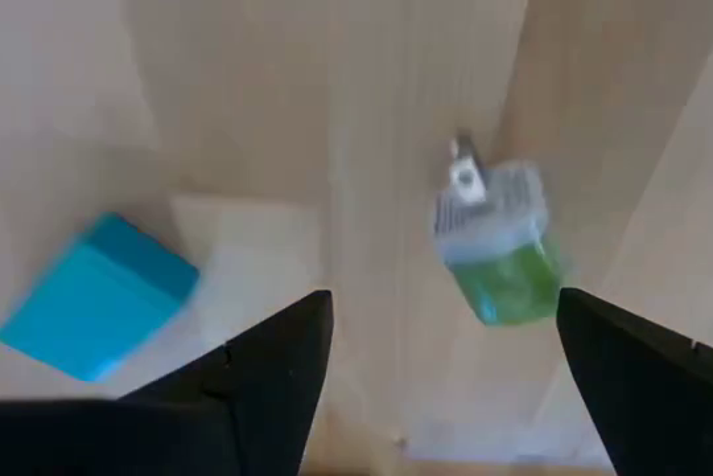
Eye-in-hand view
- the teal block at x=97, y=298 approach depth from the fingertips: 20 mm
- lateral correction for the teal block at x=97, y=298: 108 mm to the left
